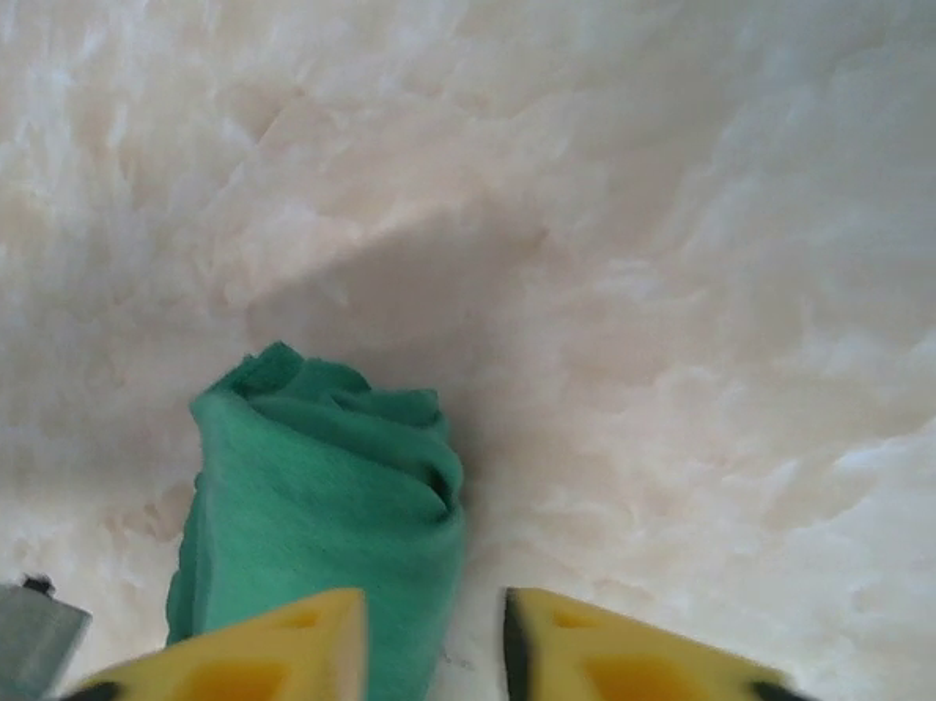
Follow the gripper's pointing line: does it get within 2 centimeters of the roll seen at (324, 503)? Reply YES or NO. NO.
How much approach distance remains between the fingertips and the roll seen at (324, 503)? Around 5.8 centimeters to go.
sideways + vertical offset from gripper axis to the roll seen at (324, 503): Move the gripper 2.7 centimeters to the left and 2.2 centimeters down.
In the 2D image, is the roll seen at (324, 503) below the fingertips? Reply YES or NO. NO.
